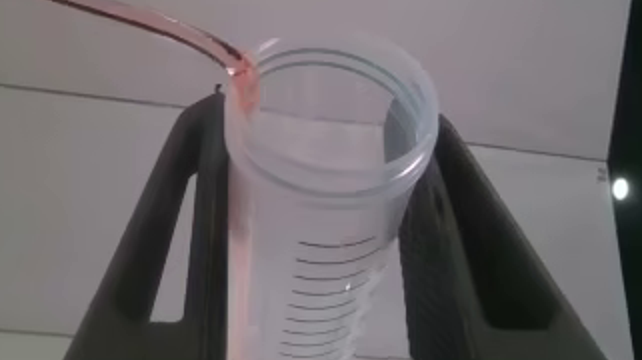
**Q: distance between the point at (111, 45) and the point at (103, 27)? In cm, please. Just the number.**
3.4

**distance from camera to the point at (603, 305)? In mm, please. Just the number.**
1295

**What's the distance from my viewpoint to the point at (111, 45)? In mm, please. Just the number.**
1072

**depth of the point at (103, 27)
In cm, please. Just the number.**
106.9

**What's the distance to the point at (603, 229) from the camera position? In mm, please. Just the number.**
1290

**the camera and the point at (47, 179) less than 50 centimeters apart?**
nope

